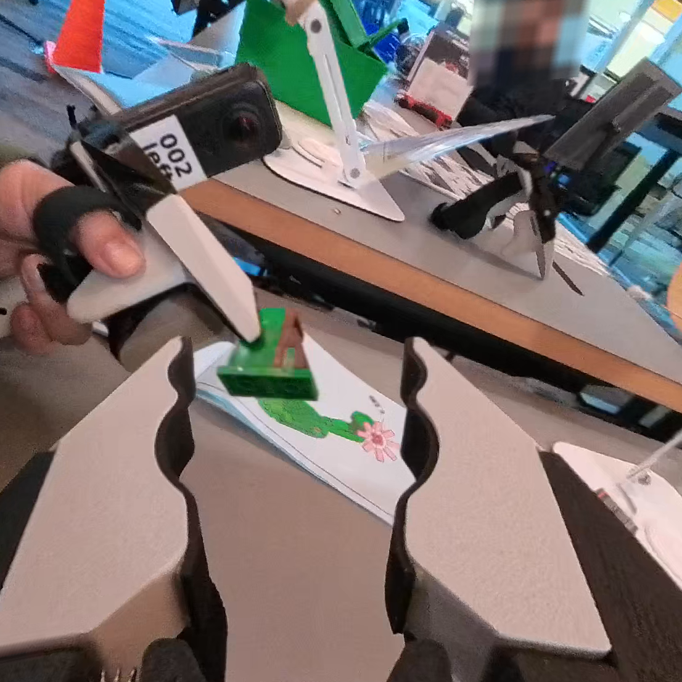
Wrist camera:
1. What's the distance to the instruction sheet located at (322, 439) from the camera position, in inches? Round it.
Its depth is about 14in.
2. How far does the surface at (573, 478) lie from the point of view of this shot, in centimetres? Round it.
Approximately 9cm.
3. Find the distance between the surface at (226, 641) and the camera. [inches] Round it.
Estimated at 8in.
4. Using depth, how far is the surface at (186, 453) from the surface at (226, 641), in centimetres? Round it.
Looks like 16cm.
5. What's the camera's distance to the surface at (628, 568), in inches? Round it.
It's 3in away.
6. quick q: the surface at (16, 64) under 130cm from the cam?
no
